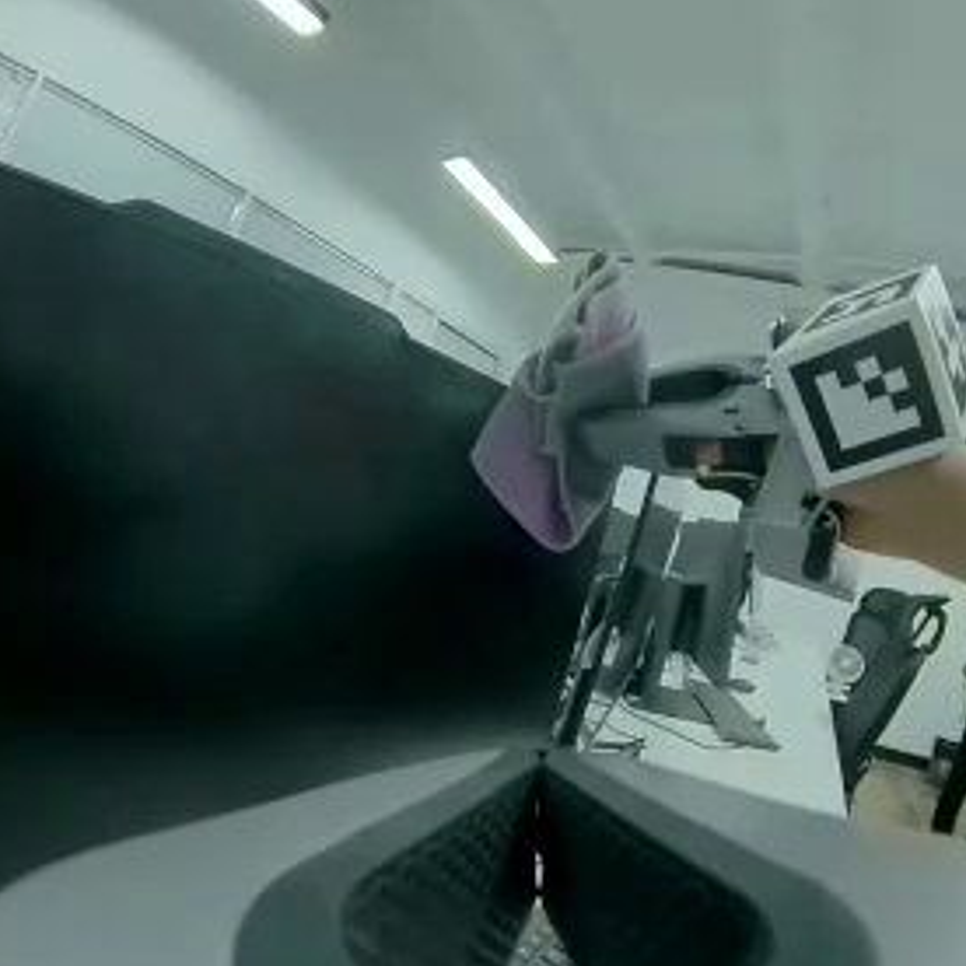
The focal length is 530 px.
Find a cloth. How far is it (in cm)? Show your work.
Location: (554, 428)
Endpoints: (512, 515), (635, 316)
Size in the image = √((635 - 512)² + (515 - 316)²) = 234 px
Actual size ≈ 13.2 cm
Distance = focal length · actual size / size in the image = 530 · 13.2 / 234 = 29.9 cm
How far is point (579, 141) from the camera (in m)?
3.137
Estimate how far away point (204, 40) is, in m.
1.936
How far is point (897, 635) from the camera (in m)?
1.211
